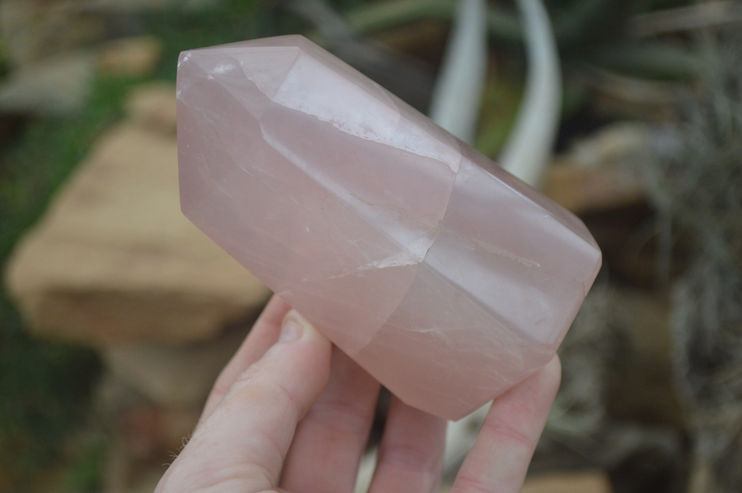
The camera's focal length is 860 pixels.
Query: Can u tell how long the pink crystal near (x=376, y=222) is
No need to be exact.
Result: 14 cm
Query: Tell me the width of the pink crystal near (x=376, y=222) in the real world. No need to be exact.
Result: 7 cm
Query: What's the distance from my viewpoint to the pink crystal near (x=376, y=222)? No need to be exact.
Result: 26 cm
